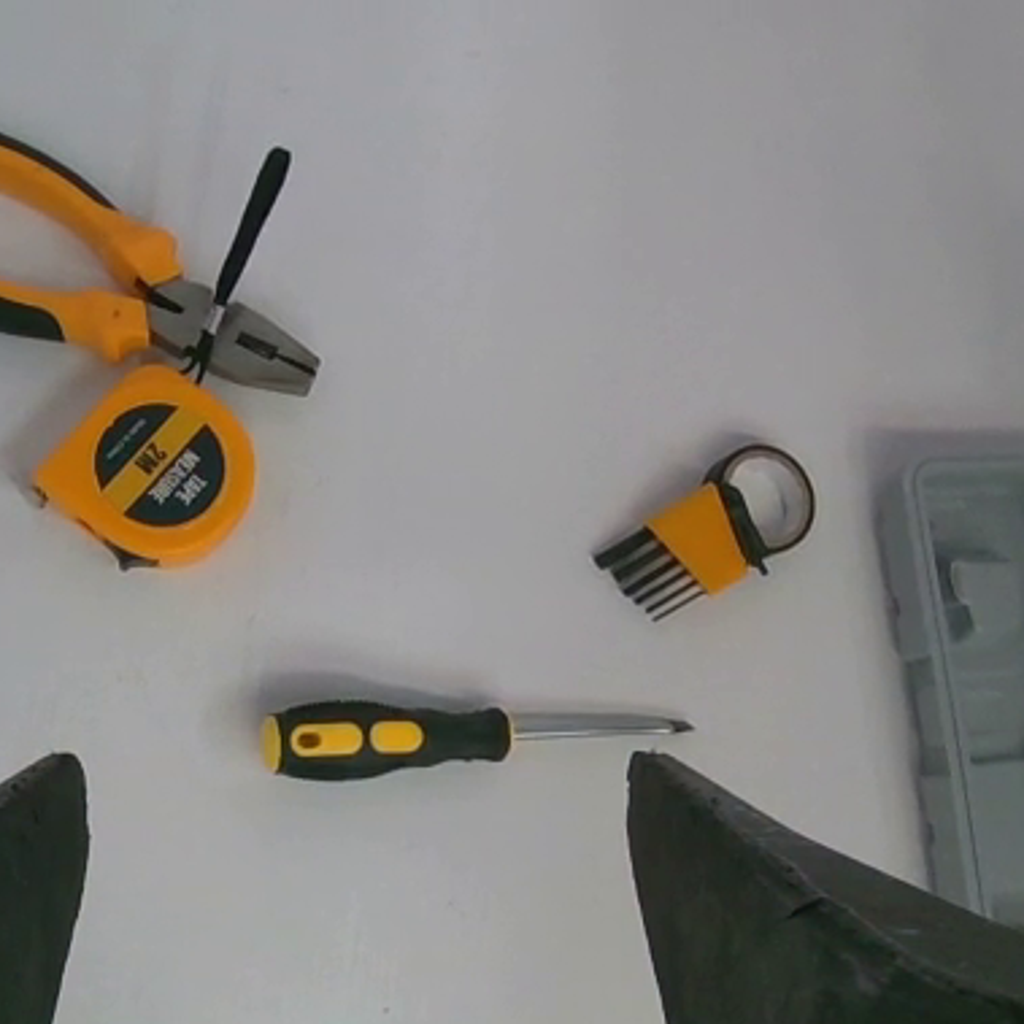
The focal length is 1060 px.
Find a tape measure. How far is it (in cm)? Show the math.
Pixel: (155, 471)
Endpoints: (98, 538), (224, 404)
Size in pixels = sqrt((224 - 98)**2 + (538 - 404)**2) = 184 px
Actual size ~ 6.0 cm
Depth = focal length * actual size / size in pixels = 1060 * 6.0 / 184 = 34.6 cm
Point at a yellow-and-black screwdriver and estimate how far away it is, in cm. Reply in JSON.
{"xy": [317, 741], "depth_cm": 32.6}
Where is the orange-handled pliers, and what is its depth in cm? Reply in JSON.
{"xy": [106, 322], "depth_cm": 33.7}
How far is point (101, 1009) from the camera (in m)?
0.323
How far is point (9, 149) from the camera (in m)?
0.342
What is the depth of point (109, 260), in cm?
35.1
